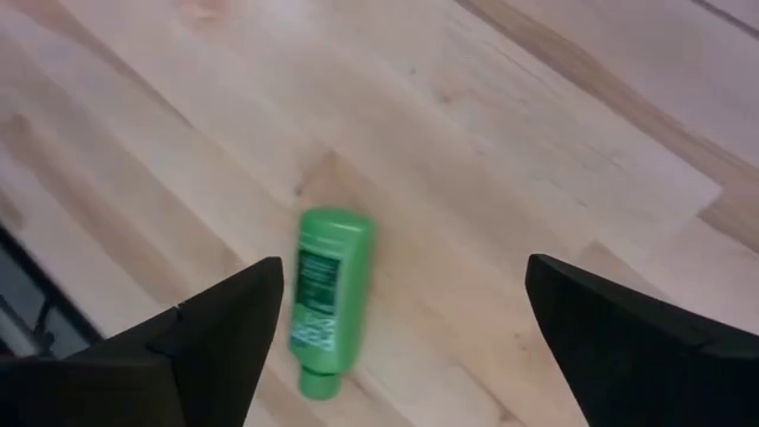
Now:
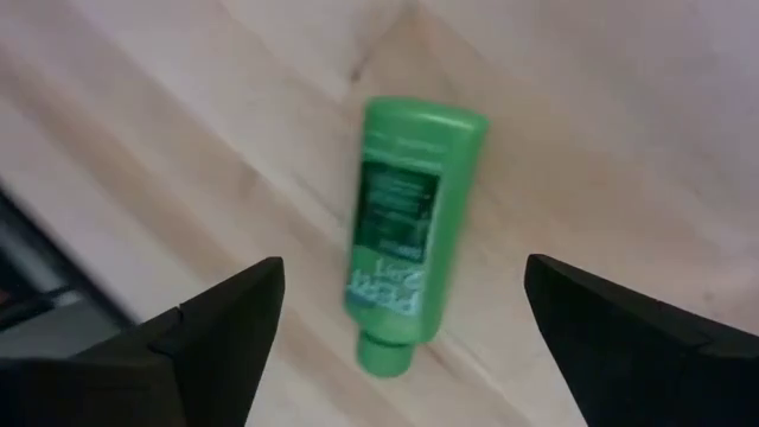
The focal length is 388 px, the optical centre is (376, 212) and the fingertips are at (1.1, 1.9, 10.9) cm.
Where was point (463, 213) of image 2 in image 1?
[366, 286]
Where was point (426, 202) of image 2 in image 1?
[332, 275]
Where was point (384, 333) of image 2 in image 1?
[316, 365]
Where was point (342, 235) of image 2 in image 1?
[288, 296]
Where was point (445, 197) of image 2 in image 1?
[346, 273]
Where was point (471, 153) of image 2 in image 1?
[362, 247]
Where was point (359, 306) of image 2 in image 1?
[298, 346]
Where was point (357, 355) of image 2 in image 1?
[299, 383]
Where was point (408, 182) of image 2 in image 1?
[323, 263]
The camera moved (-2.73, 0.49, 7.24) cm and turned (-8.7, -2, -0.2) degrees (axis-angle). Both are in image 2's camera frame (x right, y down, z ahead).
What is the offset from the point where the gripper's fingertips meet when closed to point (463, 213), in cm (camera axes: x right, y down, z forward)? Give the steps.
Match in image 1: (366, 286)
Lens distortion: small
Without the rotation = (366, 286) rotated by (8.7, 2, 0.2) degrees = (379, 226)
Shift in x = 379 − 463 = -84 px
Pixels from centre = 379 − 376 = 3 px
Depth = (focal length × move right − pixels from centre × move ahead) / shift = (388 × (-2.73) − 3 × 7.24) / (-84) = (-1059.24 − 21.72) / (-84) = -1080.96 / (-84) = 12.9 cm
Right of the camera = (x − centre x) × depth / focal length = (463 − 376) × 12.9 / 388 = 2.9 cm
Down from the camera = (y − centre y) × depth / focal length = (213 − 212) × 12.9 / 388 = 0.0 cm
Offset = (right, down, depth) − fingertips = (2.9, 0.0, 12.9) − (1.1, 1.9, 10.9) = (1.8, -1.9, 2.0) cm
Between the fingers? no
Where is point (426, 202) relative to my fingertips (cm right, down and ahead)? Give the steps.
Match in image 1: (332, 275)
Lens distortion: small
Without the rotation = (332, 275) rotated by (8.7, 2, 0.2) degrees = (346, 215)
Shift in x = 346 − 426 = -80 px
Pixels from centre = 346 − 376 = -30 px
Depth = (focal length × move right − pixels from centre × move ahead) / shift = (388 × (-2.73) − (-30) × 7.24) / (-80) = (-1059.24 − (-217.2)) / (-80) = -842.04 / (-80) = 10.5 cm
Right of the camera = (x − centre x) × depth / focal length = (426 − 376) × 10.5 / 388 = 1.4 cm
Down from the camera = (y − centre y) × depth / focal length = (202 − 212) × 10.5 / 388 = -0.3 cm
Offset = (right, down, depth) − fingertips = (1.4, -0.3, 10.5) − (1.1, 1.9, 10.9) = (0.3, -2.2, -0.4) cm
Between the fingers? no
